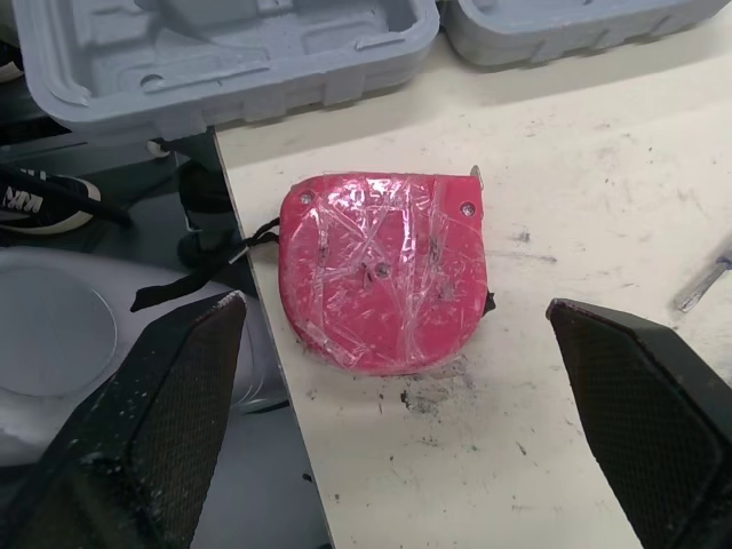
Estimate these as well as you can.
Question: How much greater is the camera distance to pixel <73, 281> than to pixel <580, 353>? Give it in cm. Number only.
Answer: 11

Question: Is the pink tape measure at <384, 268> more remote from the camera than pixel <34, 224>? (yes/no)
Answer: No.

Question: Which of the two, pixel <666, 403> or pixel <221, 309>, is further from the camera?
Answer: pixel <221, 309>

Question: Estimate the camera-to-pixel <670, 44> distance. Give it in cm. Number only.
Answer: 17

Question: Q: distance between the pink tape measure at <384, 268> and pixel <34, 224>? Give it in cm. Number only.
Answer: 102

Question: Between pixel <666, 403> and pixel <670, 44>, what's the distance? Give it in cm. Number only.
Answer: 17

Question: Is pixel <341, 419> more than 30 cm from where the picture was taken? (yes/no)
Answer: No.

